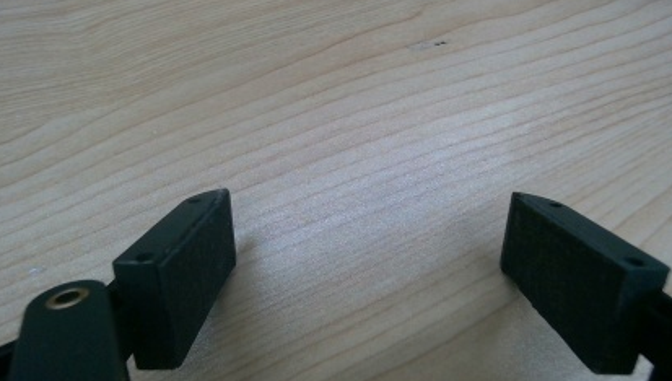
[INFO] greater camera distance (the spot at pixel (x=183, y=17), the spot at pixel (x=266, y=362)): the spot at pixel (x=183, y=17)
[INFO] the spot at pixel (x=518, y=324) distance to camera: 9.9cm
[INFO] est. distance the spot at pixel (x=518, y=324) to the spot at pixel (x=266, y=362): 7.1cm
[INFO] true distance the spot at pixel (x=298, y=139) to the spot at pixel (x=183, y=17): 8.5cm
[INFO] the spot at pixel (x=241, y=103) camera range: 13.4cm
